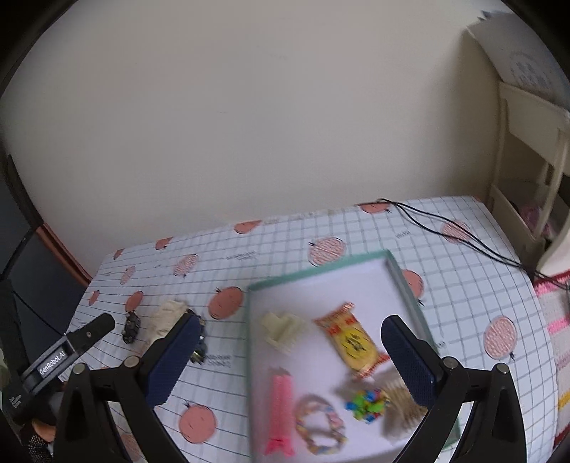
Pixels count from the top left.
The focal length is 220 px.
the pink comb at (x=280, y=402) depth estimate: 21 centimeters
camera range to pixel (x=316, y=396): 22 centimeters
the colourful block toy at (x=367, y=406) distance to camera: 17 centimeters
